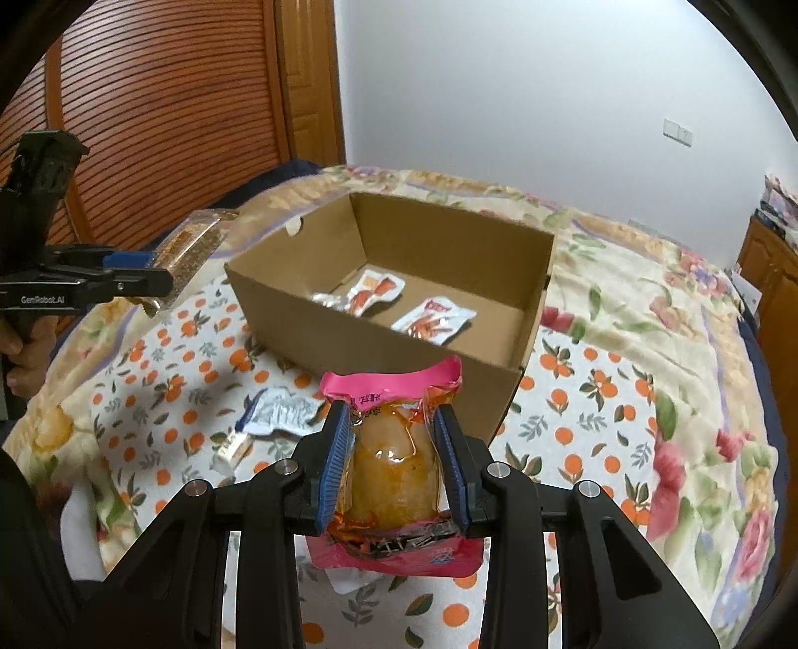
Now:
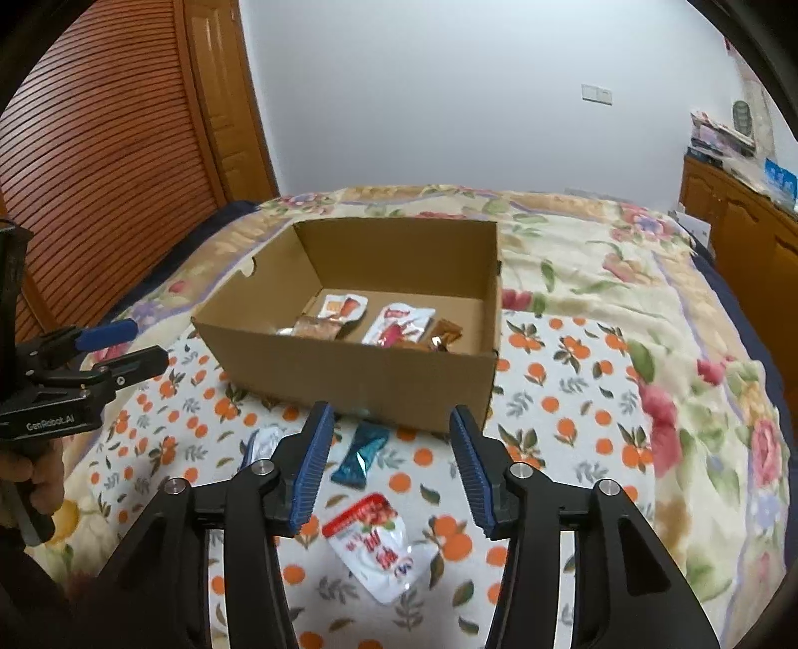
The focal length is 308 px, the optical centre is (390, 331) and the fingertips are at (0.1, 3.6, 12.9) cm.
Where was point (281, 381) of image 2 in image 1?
[301, 346]
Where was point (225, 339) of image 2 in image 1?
[254, 292]
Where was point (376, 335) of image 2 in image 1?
[408, 323]
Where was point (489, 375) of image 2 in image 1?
[510, 390]
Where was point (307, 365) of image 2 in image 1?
[330, 337]
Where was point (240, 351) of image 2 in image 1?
[266, 307]
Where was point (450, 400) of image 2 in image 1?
[464, 407]
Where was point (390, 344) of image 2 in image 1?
[417, 334]
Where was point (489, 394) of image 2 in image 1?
[505, 409]
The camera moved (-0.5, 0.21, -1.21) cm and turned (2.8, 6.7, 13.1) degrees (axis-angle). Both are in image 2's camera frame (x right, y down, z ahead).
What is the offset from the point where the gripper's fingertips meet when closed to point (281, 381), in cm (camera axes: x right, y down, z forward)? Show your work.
Same point in image 1: (301, 346)
Lens distortion: too large to triangulate
Depth ~ 30.3 cm
Right of the camera ~ -11.4 cm
Down from the camera ~ 5.3 cm
From the fingertips = (right, down, depth) - fingertips = (-11.4, 5.3, 30.3) - (0.1, 3.6, 12.9) = (-11.5, 1.7, 17.4) cm
Would the fingertips close on that exact spot? no
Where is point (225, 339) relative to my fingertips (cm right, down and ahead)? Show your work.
Same point in image 1: (254, 292)
Lens distortion: too large to triangulate
Depth ~ 27.8 cm
Right of the camera ~ -16.6 cm
Down from the camera ~ 0.8 cm
From the fingertips = (right, down, depth) - fingertips = (-16.6, 0.8, 27.8) - (0.1, 3.6, 12.9) = (-16.7, -2.8, 14.9) cm
Would the fingertips close on that exact spot? no
